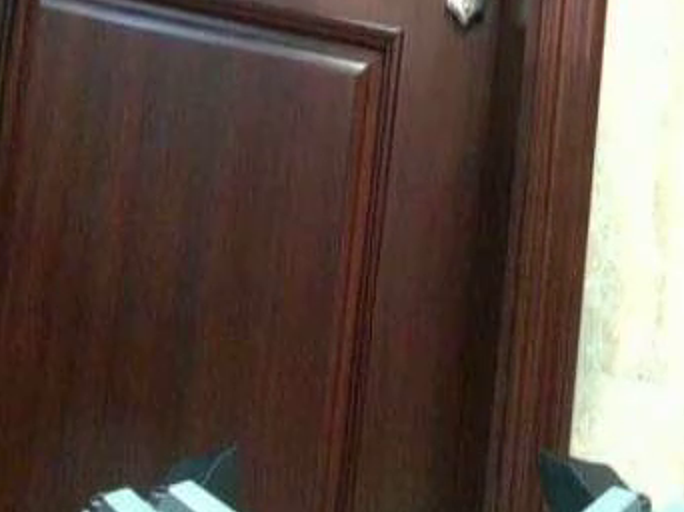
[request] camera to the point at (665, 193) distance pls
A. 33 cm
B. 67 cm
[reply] B.
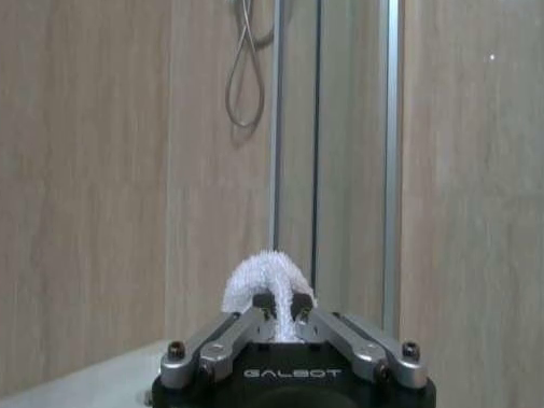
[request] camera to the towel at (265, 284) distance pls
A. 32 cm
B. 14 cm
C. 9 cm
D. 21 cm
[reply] D.
